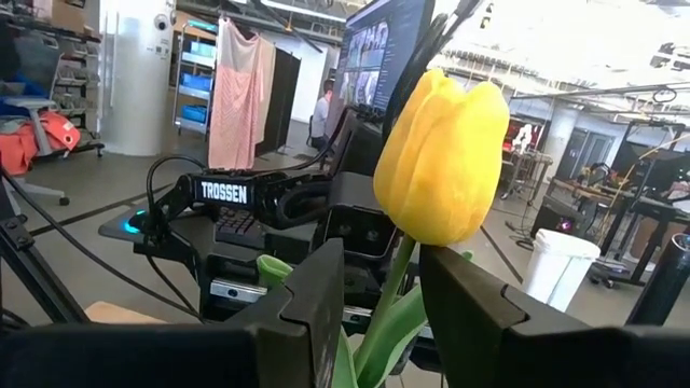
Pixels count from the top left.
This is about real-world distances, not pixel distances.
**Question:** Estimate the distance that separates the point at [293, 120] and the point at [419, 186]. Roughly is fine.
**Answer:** From the point at [293, 120] to the point at [419, 186] it is 5.3 m.

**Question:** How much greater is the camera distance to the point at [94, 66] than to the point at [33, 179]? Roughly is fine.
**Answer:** The point at [94, 66] sits deeper in the scene than the point at [33, 179], by 0.6 m.

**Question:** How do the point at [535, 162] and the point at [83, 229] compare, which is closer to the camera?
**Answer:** Between the point at [535, 162] and the point at [83, 229], the one that comes first in depth is the point at [83, 229].

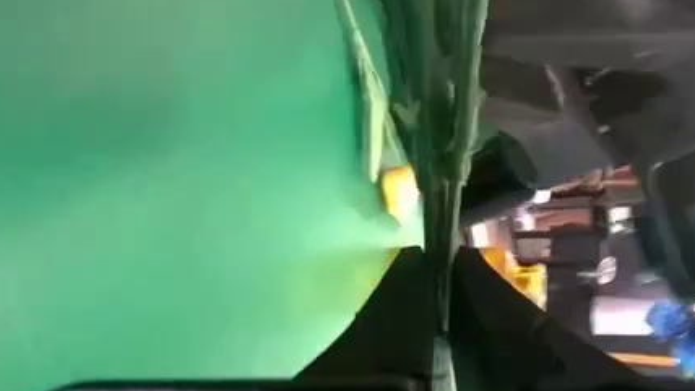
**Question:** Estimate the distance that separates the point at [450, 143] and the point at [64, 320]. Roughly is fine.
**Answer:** From the point at [450, 143] to the point at [64, 320] it is 0.2 m.

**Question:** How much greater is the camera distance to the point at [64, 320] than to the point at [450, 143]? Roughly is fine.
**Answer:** The point at [64, 320] sits deeper in the scene than the point at [450, 143], by 0.1 m.

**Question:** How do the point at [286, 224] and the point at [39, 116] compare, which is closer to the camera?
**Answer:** Between the point at [286, 224] and the point at [39, 116], the one that comes first in depth is the point at [39, 116].

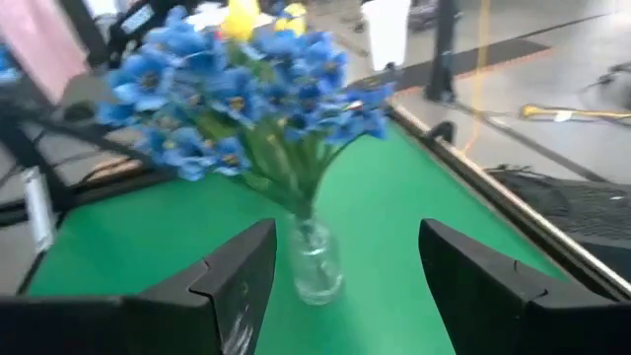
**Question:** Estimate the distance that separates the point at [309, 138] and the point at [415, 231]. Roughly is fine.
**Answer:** From the point at [309, 138] to the point at [415, 231] it is 0.3 m.

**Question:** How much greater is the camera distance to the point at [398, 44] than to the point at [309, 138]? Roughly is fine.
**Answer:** The point at [398, 44] sits deeper in the scene than the point at [309, 138], by 3.4 m.

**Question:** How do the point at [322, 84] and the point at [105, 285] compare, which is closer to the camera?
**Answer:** Between the point at [322, 84] and the point at [105, 285], the one that comes first in depth is the point at [322, 84].

